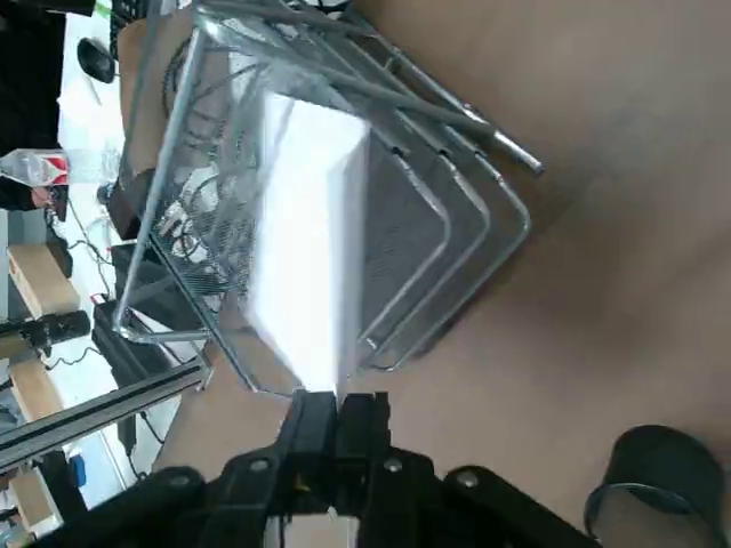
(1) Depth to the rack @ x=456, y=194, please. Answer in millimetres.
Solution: 319 millimetres
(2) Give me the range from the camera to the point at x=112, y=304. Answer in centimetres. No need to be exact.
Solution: 103 centimetres
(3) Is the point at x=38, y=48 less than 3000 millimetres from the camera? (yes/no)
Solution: yes
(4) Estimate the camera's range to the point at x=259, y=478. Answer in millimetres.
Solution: 101 millimetres
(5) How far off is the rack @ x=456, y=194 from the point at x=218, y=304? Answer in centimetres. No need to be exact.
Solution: 28 centimetres
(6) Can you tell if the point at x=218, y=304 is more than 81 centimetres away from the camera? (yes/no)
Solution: no
